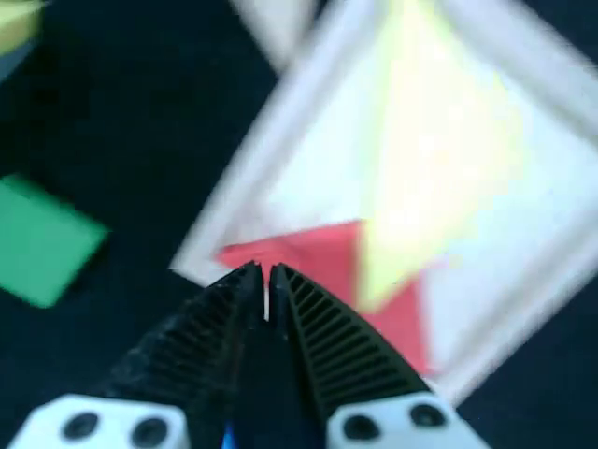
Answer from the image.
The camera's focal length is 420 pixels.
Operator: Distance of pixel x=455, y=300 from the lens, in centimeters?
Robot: 17.0 cm
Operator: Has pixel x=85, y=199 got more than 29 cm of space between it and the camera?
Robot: no
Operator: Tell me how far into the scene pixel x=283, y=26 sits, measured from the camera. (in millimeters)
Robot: 139 mm
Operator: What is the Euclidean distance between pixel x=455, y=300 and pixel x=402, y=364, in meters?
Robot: 0.089 m
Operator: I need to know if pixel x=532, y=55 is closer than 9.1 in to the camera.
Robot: yes
